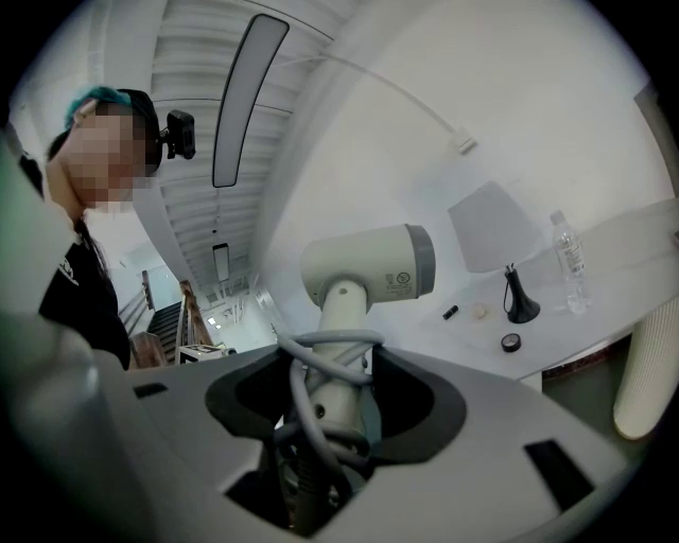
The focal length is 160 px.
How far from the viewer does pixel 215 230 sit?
2044mm

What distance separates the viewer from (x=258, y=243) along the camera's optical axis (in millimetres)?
2619

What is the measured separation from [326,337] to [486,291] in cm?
77.4

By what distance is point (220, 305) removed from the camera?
14.402 ft

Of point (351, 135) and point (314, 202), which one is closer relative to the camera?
point (351, 135)

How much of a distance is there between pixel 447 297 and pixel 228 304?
19.074 ft

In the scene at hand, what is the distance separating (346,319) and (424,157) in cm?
88.1

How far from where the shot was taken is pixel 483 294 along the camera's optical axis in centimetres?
53.7

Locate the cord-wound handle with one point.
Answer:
(341, 308)

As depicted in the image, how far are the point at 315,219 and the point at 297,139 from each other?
75.8 centimetres

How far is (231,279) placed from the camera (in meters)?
3.585

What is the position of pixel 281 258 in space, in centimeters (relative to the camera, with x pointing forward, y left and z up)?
(208.9, 77.3, 13.1)

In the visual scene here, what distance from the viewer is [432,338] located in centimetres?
52.7

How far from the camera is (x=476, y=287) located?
0.618m

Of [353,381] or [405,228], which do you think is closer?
[353,381]

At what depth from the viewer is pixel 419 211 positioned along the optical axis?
754 mm

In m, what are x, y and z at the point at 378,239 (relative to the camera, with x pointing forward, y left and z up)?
(0.125, -0.031, 0.023)
